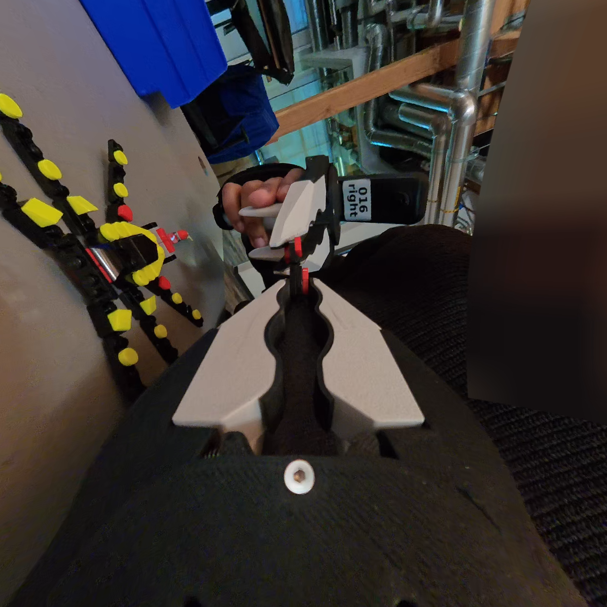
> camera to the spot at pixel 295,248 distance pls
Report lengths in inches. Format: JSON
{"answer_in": 5.4}
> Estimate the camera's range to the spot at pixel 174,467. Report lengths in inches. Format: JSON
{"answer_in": 2.2}
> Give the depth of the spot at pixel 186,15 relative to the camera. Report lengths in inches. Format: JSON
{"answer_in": 9.2}
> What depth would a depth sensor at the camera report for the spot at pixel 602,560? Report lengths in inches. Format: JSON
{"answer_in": 4.5}
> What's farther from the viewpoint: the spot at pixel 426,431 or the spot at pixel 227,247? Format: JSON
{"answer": "spot at pixel 227,247"}
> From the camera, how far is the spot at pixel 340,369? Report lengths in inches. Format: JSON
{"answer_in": 3.1}
